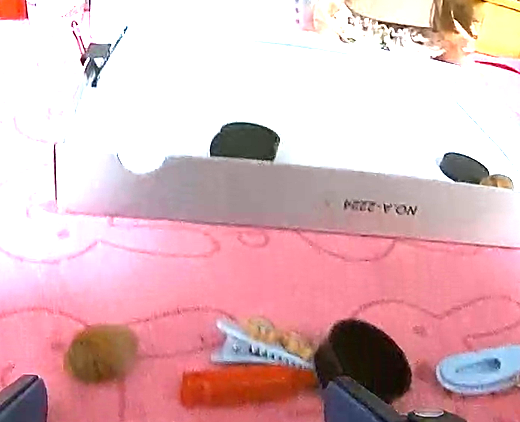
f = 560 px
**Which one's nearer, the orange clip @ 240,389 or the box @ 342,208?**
The orange clip.

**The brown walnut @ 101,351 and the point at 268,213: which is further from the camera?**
The point at 268,213.

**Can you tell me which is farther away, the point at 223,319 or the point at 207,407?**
The point at 223,319.

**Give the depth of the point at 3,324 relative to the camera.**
181 millimeters.

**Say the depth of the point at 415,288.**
243 millimeters.

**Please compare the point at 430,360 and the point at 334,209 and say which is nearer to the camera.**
The point at 430,360.

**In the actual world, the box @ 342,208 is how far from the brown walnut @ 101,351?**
134 millimeters.

